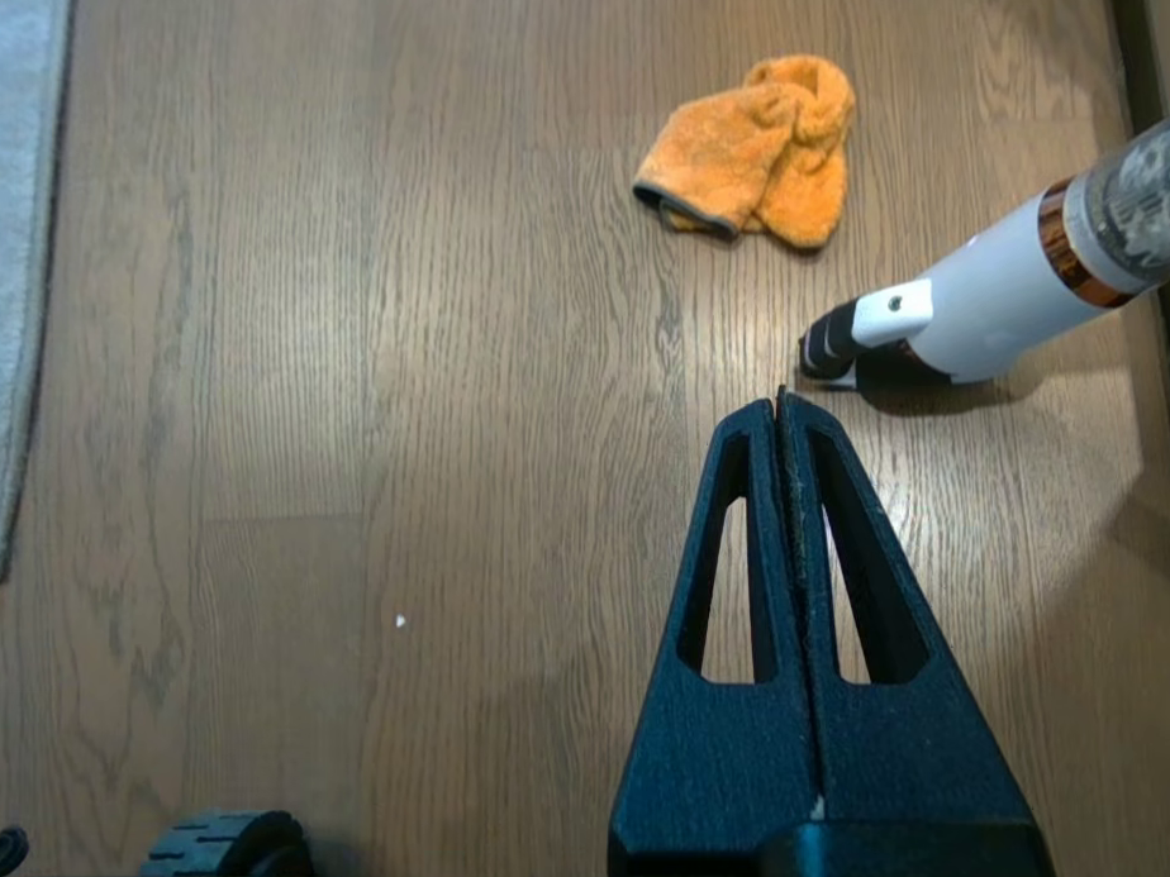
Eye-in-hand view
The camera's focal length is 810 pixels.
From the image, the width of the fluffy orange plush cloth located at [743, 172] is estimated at 15 cm.
